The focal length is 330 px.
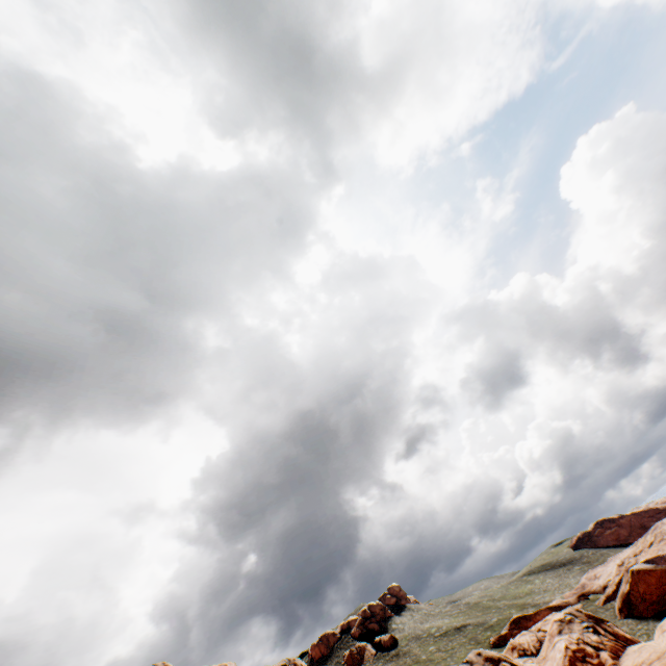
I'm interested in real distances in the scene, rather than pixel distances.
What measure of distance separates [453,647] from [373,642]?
2047cm

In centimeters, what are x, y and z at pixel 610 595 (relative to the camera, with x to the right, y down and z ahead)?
(4908, 4651, 5894)

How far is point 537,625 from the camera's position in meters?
55.8

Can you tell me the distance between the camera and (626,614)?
52.4 m

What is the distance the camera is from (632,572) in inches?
2057

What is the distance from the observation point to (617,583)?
59562 mm

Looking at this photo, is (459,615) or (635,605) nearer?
(635,605)

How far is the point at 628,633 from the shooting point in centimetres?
4609

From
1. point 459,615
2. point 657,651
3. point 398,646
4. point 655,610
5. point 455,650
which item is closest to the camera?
point 657,651

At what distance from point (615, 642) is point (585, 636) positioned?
3.48m

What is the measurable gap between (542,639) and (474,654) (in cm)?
1783

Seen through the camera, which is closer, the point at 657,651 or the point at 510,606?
the point at 657,651

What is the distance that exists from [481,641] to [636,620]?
2695 cm

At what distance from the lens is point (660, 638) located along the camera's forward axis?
39.4 metres

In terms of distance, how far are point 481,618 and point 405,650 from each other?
18.1m

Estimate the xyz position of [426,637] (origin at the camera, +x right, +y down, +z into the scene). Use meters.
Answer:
(20.43, 66.78, 73.06)

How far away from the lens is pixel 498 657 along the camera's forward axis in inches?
1692

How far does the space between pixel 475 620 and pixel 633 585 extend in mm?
35422

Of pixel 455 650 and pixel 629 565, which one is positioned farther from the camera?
pixel 455 650

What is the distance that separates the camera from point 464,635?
68.1 m

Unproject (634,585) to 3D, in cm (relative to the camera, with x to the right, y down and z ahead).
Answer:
(4699, 3936, 5194)

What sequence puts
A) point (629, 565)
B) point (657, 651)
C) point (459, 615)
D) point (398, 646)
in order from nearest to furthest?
point (657, 651) < point (629, 565) < point (398, 646) < point (459, 615)

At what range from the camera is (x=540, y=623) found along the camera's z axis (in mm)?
56000
